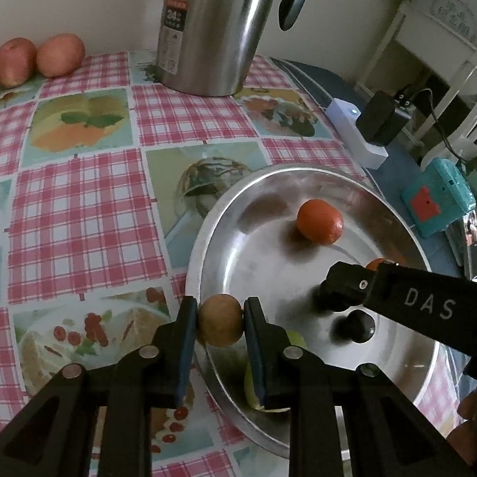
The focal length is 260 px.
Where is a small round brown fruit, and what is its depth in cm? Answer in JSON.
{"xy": [220, 320], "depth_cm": 11.0}
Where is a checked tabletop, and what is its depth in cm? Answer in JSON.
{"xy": [80, 210], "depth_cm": 17.8}
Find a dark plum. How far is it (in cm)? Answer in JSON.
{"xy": [354, 326], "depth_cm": 16.4}
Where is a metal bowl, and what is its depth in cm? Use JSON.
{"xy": [213, 235], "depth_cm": 15.7}
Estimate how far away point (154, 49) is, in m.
0.332
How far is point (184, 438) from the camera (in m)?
0.122
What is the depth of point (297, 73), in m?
0.385
